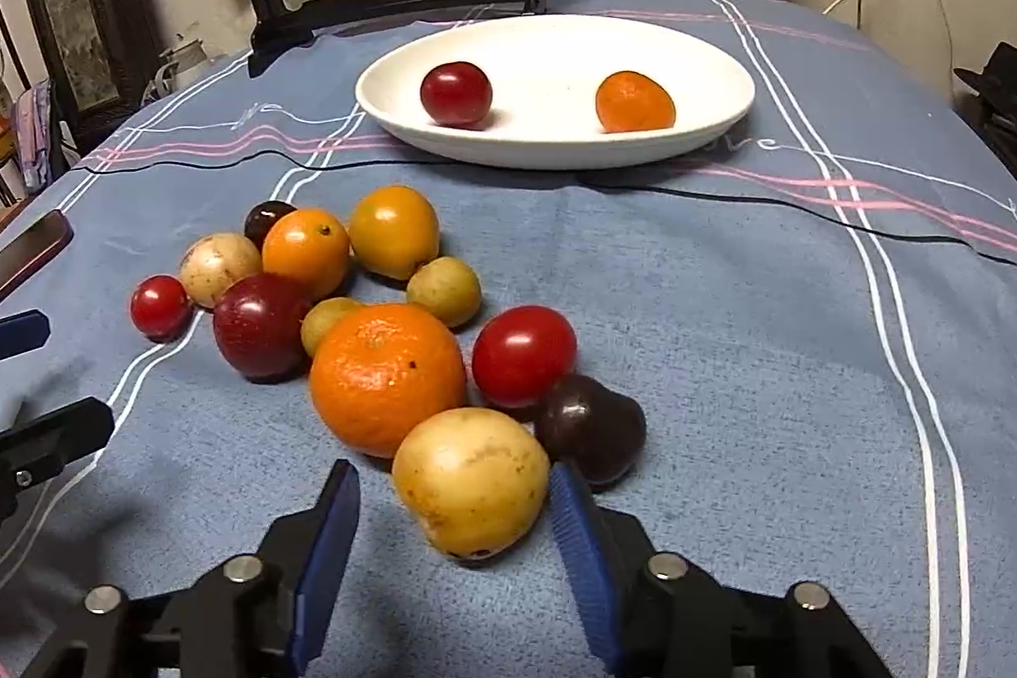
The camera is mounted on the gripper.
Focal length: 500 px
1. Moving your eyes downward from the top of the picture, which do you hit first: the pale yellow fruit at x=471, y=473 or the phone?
the phone
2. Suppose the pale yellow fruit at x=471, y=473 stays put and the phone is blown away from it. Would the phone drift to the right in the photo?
no
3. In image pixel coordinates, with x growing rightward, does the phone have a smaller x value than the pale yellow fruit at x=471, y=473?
yes
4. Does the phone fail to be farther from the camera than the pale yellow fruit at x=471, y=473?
no
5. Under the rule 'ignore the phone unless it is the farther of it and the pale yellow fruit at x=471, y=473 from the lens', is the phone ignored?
no
